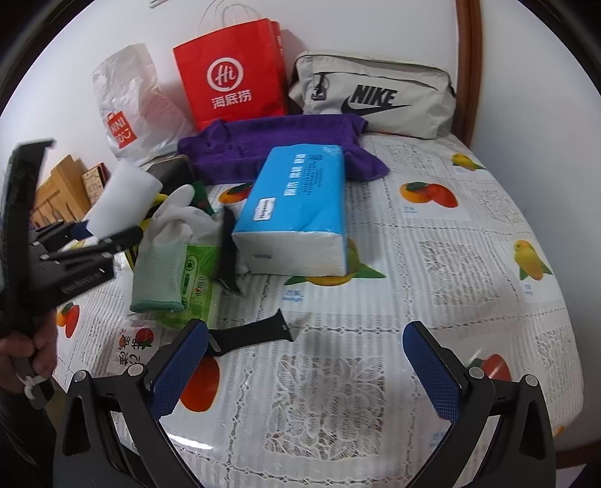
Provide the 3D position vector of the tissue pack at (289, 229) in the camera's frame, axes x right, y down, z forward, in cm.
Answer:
(-1.2, -1.9, 16.9)
